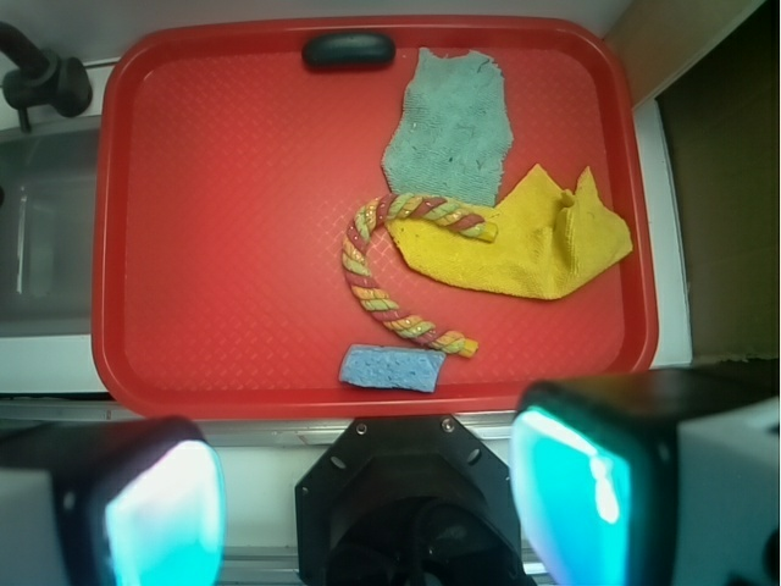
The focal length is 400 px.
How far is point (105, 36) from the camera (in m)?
0.29
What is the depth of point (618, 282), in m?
0.29
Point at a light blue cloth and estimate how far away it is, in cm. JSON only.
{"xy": [452, 122], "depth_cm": 29.5}
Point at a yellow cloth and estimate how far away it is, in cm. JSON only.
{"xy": [536, 244], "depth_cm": 27.8}
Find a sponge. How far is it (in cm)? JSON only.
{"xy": [391, 366], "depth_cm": 26.4}
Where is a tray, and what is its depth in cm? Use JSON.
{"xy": [219, 244], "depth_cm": 28.9}
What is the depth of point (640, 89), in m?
0.28
